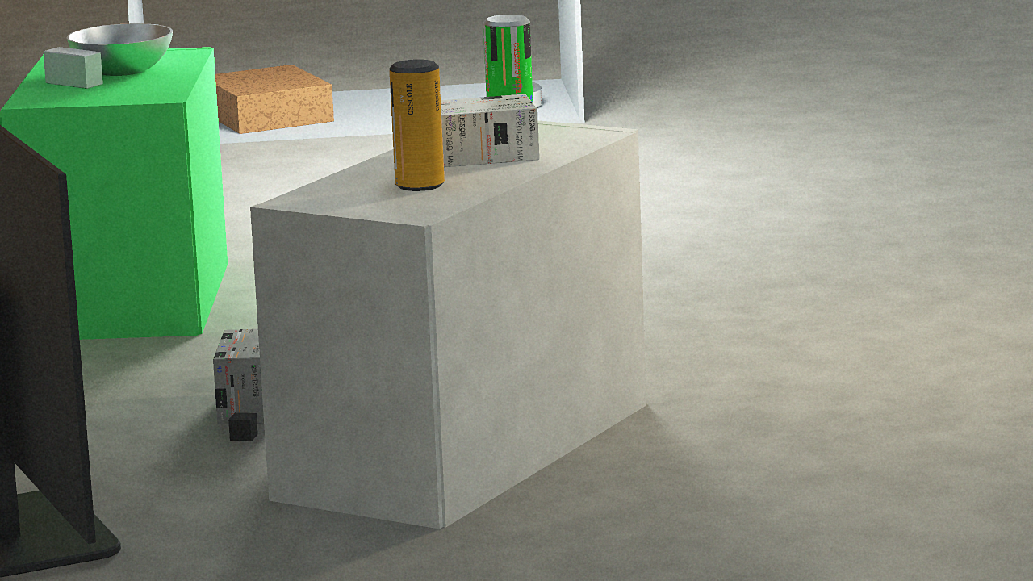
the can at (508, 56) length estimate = 0.09 m
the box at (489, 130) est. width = 0.11 m
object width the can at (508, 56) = 0.05 m
